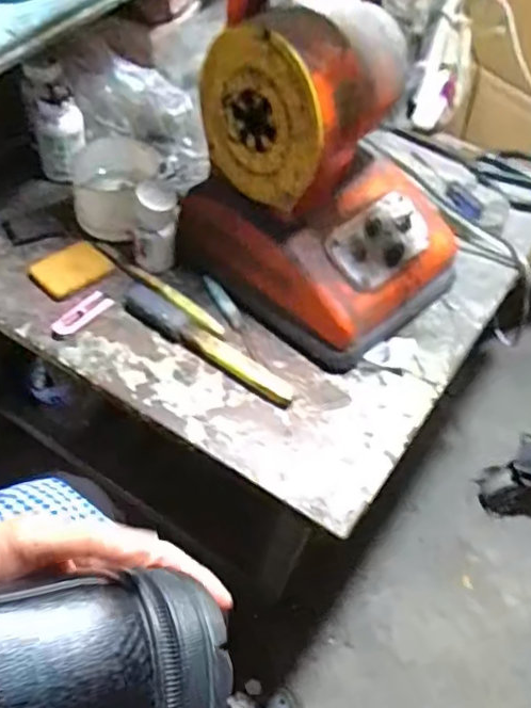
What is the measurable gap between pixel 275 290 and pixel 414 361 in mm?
147

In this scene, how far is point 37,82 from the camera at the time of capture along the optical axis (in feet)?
2.33

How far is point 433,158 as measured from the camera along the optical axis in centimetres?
84.9

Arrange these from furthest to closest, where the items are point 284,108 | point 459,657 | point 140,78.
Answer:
point 459,657, point 140,78, point 284,108

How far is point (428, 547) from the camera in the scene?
0.93m

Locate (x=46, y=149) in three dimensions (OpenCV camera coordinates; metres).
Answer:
(-0.235, -0.212, 0.703)

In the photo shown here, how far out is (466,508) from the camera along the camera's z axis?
3.190 feet

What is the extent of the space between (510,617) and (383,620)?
18.3 centimetres

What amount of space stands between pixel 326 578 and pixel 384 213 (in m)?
0.51

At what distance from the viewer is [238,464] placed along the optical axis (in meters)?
0.55

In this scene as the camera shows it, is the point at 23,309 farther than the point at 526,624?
No

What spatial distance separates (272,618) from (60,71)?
0.72 meters

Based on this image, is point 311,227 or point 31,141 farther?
point 31,141

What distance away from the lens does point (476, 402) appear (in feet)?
3.75

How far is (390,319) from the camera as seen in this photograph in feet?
2.08

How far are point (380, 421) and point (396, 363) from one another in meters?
0.07

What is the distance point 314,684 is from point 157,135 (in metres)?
0.70

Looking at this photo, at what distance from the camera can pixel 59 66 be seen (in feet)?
2.36

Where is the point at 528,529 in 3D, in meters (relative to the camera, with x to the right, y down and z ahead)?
(0.392, 0.269, 0.968)

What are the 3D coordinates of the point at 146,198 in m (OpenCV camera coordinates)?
(-0.112, -0.139, 0.614)

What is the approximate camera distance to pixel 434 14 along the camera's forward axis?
806 mm

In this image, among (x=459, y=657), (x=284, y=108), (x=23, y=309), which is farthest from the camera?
(x=459, y=657)

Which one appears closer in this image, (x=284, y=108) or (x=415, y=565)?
(x=284, y=108)
